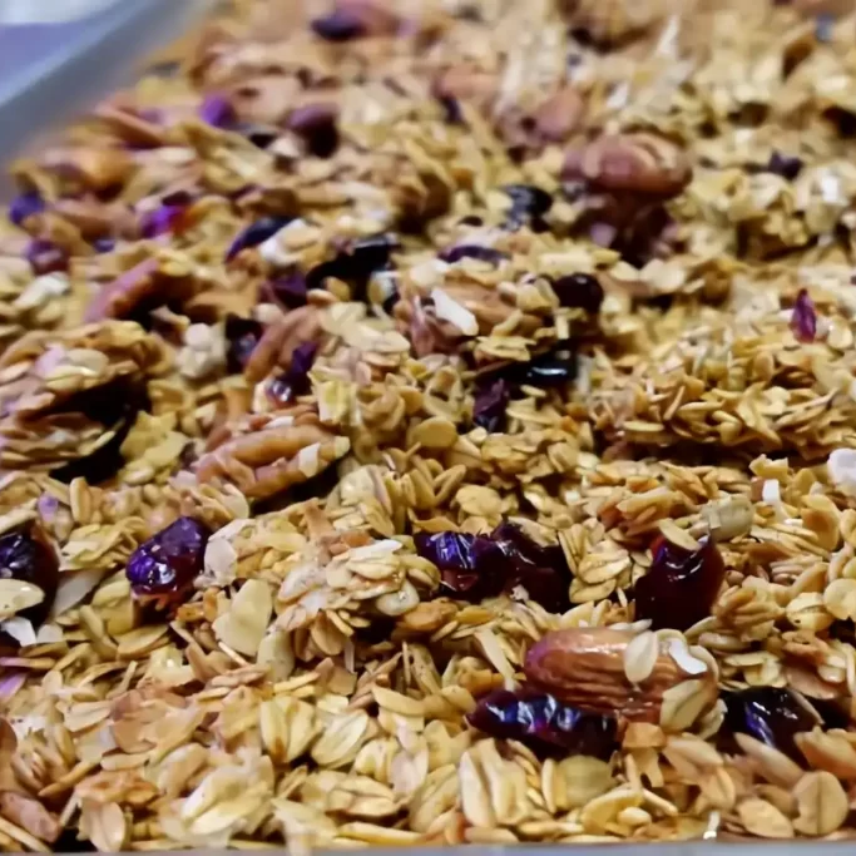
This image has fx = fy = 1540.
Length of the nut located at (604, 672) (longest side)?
Best guess, 2.2 centimeters.
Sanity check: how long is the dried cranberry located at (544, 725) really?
It's about 1.6 centimeters long.
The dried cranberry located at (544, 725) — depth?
Somewhere near 16.9 centimeters.
